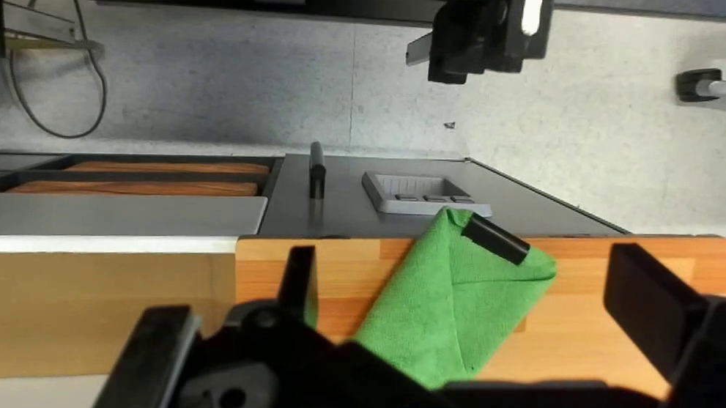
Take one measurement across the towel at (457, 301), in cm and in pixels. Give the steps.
True size ≈ 9.2 cm
Edges: (401, 263), (507, 335)
Size in the image = √((507 − 401)² + (335 − 263)²) = 128 px
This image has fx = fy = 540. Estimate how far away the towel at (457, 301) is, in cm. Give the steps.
Depth = focal length × true size ÷ size in the image = 540 × 9.2 ÷ 128 = 38.8 cm
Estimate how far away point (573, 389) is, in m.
0.096
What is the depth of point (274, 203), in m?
0.522
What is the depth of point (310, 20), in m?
0.907
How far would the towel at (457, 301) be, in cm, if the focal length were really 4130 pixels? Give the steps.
Depth = focal length × true size ÷ size in the image = 4130 × 9.2 ÷ 128 = 296.8 cm
